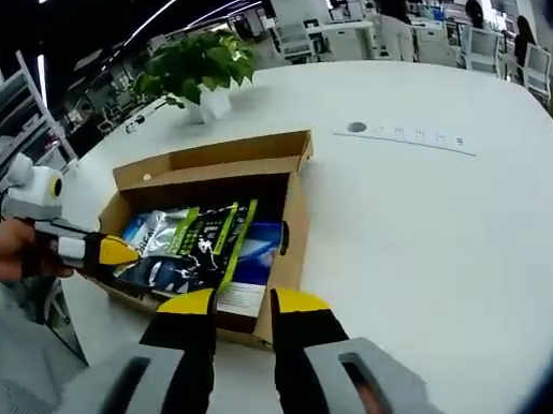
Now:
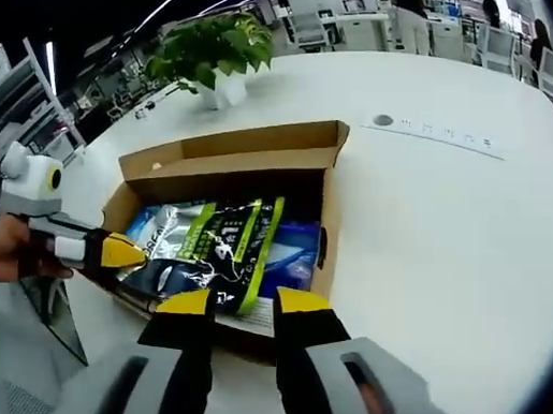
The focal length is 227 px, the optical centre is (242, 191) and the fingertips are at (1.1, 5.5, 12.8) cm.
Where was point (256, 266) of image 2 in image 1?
[231, 257]
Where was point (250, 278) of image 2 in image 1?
[226, 267]
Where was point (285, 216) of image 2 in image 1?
[257, 215]
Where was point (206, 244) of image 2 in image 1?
[191, 241]
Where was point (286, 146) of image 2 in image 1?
[259, 155]
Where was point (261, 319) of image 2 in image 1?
[235, 300]
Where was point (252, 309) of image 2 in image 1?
[227, 291]
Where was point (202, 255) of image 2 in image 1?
[187, 251]
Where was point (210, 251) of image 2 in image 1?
[194, 247]
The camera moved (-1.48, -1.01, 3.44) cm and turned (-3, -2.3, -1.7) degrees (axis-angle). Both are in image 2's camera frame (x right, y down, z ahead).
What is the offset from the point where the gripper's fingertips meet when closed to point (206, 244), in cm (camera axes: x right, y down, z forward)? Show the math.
In image 1: (191, 241)
Lens distortion: small
Without the rotation = (191, 241) rotated by (3, 2.3, 1.7) degrees = (200, 227)
Parallax in y = 227 − 244 = -17 px
Pixels from centre = 227 − 191 = 36 px
Depth = (focal length × move down − pixels from centre × move ahead) ÷ parallax = (227 × (-1.01) − 36 × 3.44) ÷ (-17) = (-229.27 − 123.84) ÷ (-17) = -353.11 ÷ (-17) = 20.8 cm
Right of the camera = (x − centre x) × depth ÷ focal length = (206 − 242) × 20.8 ÷ 227 = -3.3 cm
Down from the camera = (y − centre y) × depth ÷ focal length = (244 − 191) × 20.8 ÷ 227 = 4.9 cm
From the fingertips = (right, down, depth) − fingertips = (-3.3, 4.9, 20.8) − (1.1, 5.5, 12.8) = (-4.4, -0.6, 8.0) cm
Is that point where the fingertips would close? no
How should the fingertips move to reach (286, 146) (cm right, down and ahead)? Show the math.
In image 1: (259, 155)
Lens distortion: too large to triangulate
Depth by eye ≈ 34.4 cm
Right of the camera ≈ 6.8 cm
Down from the camera ≈ -7.1 cm
From the fingertips = (right, down, depth) − fingertips = (6.8, -7.1, 34.4) − (1.1, 5.5, 12.8) = (5.7, -12.6, 21.6) cm
Is that point where the fingertips would close? no
